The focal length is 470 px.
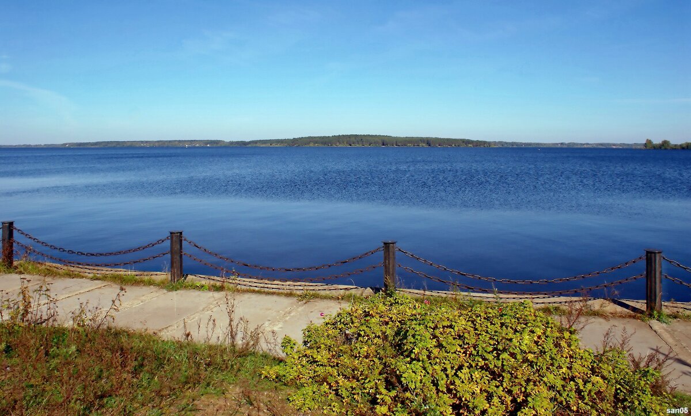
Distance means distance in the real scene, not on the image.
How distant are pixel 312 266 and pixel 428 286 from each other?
13.9 ft

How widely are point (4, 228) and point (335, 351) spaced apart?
409 inches

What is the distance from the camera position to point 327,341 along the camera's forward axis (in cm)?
538

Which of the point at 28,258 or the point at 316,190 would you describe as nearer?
the point at 28,258

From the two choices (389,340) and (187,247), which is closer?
(389,340)

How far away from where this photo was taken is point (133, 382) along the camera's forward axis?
5309 mm

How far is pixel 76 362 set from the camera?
5.77 m

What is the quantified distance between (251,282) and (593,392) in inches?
310

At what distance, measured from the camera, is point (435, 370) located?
4426 mm

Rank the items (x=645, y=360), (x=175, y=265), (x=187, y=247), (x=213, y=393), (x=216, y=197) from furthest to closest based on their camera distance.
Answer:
(x=216, y=197) > (x=187, y=247) > (x=175, y=265) > (x=645, y=360) > (x=213, y=393)

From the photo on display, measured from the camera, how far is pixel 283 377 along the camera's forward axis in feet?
17.6

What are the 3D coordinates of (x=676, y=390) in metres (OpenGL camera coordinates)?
(3.86, -2.13, -5.48)

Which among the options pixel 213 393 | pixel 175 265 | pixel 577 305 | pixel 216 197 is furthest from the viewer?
pixel 216 197

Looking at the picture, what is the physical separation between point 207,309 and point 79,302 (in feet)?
8.41

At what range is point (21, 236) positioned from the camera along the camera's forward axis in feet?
65.6

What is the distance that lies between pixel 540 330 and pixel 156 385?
4.26 m

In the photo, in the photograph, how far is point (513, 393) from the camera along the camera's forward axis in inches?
170

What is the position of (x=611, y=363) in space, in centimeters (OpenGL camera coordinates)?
(279, -163, -492)

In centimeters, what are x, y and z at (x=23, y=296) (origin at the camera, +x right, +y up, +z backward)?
(-459, -126, -670)

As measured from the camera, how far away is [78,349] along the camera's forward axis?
20.6 feet

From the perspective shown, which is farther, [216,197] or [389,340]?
[216,197]

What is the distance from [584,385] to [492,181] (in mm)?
46796

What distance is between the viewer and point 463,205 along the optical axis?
101 ft
